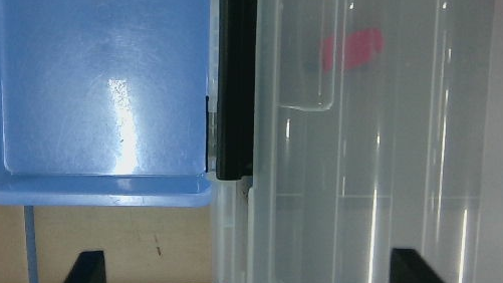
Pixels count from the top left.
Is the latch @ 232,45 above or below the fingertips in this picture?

above

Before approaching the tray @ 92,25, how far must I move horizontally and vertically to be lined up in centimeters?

13.8 left; 8.7 up

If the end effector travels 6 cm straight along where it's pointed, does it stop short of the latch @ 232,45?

yes

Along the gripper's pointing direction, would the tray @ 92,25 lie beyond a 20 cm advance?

yes

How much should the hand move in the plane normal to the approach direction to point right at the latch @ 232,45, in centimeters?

0.1 left; 6.9 up

